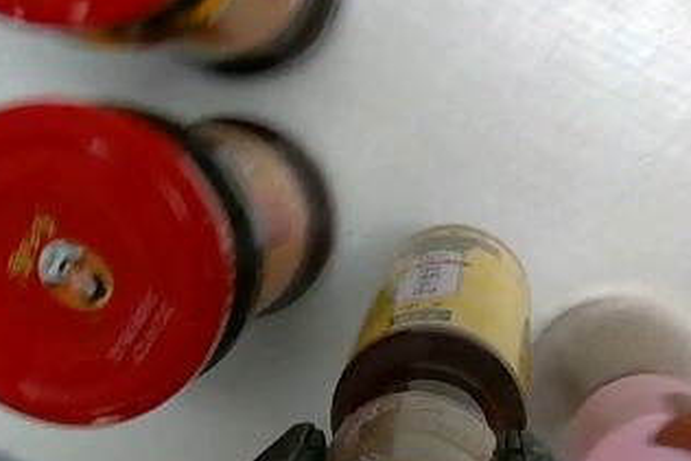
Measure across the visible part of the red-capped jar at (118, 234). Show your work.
Actual span: about 6.3 cm
Edge pixels: (100, 424), (131, 109)
Span in pixels = sqrt((131 - 100)^2 + (424 - 109)^2) = 317 px
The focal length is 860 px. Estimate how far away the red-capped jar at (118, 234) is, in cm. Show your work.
Distance = focal length * actual span / span in pixels = 860 * 6.3 / 317 = 17.1 cm
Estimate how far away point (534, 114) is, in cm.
28.5
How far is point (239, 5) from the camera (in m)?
0.199
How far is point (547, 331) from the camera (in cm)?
30.0
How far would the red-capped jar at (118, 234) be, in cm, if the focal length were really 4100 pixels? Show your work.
Distance = focal length * actual span / span in pixels = 4100 * 6.3 / 317 = 81.5 cm
